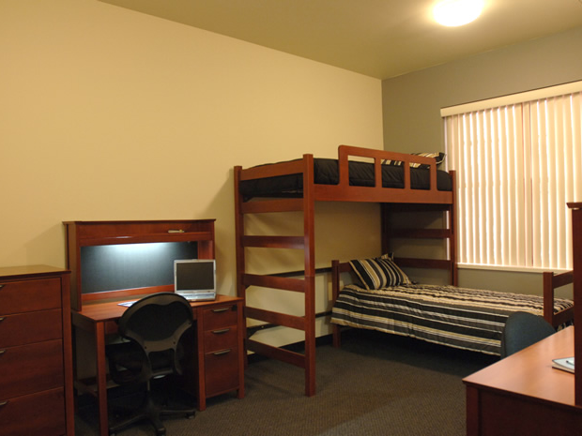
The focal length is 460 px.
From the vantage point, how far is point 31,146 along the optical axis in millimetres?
2902

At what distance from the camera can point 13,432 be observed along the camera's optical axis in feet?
7.58

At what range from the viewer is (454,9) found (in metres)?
3.29

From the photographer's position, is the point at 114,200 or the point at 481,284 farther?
the point at 481,284

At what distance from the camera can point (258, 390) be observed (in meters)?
3.27

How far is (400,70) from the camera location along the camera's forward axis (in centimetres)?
479

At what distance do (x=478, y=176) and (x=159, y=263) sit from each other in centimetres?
303

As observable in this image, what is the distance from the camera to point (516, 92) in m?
4.06

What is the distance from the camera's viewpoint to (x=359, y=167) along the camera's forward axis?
11.7 ft

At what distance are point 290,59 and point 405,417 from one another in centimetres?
313

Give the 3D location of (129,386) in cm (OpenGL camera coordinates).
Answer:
(-113, -118, -325)

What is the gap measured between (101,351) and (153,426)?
0.53 m

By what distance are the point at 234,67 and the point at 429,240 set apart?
2.56 metres

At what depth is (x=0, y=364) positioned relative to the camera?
229cm

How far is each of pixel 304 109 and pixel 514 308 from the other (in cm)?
249

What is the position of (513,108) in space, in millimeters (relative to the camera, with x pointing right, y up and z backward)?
(2014, 996, -4147)

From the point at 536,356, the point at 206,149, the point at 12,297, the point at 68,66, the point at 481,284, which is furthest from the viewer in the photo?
the point at 481,284

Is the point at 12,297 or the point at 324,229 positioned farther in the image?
the point at 324,229

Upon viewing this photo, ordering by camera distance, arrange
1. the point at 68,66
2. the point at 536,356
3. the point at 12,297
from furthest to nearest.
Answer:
the point at 68,66
the point at 12,297
the point at 536,356

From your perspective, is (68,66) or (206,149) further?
(206,149)

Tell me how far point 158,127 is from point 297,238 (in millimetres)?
1316

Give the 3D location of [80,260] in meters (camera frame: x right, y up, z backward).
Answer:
(-1.30, -0.26, -2.90)

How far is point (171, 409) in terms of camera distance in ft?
9.69
